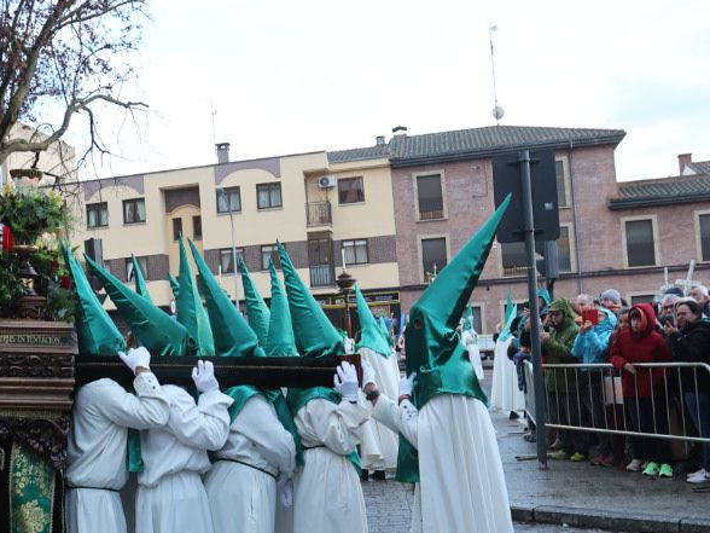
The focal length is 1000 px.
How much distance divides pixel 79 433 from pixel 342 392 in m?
1.39

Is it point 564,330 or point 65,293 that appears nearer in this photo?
point 65,293

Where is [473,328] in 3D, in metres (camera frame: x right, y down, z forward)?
(4.72, 2.68, 43.66)

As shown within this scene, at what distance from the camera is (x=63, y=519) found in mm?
4834

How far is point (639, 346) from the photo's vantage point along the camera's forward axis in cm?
1146

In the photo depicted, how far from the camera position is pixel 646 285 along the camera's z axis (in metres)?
49.0

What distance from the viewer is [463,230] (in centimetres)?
4939

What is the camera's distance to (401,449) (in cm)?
527

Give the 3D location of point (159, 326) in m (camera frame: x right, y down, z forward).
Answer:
(-1.08, 0.34, 5.42)

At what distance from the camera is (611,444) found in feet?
42.0

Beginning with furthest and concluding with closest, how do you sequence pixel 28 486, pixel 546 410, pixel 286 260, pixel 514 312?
1. pixel 514 312
2. pixel 546 410
3. pixel 286 260
4. pixel 28 486

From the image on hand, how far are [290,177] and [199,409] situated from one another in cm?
4631

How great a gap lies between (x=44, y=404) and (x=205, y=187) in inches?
1854

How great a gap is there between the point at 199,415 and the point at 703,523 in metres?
5.22

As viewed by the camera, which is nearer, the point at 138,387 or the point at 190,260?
the point at 138,387

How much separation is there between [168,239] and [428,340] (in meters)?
47.2

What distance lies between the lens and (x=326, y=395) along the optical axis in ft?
17.7

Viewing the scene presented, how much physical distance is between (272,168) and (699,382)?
137 feet

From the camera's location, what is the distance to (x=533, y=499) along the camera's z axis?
1010 centimetres

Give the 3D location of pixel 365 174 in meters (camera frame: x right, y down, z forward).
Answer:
(0.24, -4.44, 50.82)

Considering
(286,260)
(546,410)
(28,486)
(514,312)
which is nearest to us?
(28,486)

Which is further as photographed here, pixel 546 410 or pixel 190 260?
pixel 546 410

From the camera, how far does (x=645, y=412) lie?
38.3 feet
